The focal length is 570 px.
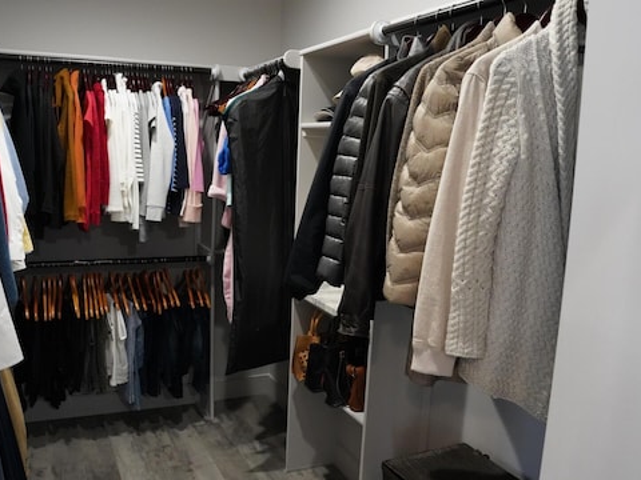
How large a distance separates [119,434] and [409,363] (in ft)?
6.49

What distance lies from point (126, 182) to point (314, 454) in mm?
1587

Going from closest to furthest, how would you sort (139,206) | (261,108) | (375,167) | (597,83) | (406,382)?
(597,83), (375,167), (406,382), (261,108), (139,206)

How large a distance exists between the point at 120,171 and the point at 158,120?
1.03 feet

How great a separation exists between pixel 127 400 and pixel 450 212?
2.39m

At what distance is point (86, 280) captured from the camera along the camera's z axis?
2999 millimetres

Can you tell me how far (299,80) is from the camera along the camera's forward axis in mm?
2518

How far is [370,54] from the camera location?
7.50 feet

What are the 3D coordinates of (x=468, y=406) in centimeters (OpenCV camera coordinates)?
(50, 56, 193)

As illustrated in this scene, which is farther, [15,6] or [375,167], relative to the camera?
[15,6]

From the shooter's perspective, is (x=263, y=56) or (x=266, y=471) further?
(x=263, y=56)

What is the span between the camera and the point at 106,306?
290cm

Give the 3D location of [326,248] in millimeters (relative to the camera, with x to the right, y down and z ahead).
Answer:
(18, 27, 1753)

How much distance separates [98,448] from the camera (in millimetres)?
2823

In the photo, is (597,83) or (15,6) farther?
(15,6)

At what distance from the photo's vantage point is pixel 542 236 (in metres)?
1.25

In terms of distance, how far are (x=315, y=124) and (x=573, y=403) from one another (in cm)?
169

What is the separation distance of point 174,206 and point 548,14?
208 cm

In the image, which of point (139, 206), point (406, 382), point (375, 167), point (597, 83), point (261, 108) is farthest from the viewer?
point (139, 206)

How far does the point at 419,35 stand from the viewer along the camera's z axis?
183 cm

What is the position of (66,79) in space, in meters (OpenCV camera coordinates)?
(-1.23, -0.78, 2.69)

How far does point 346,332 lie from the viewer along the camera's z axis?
1801 millimetres

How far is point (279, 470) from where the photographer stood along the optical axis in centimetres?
266
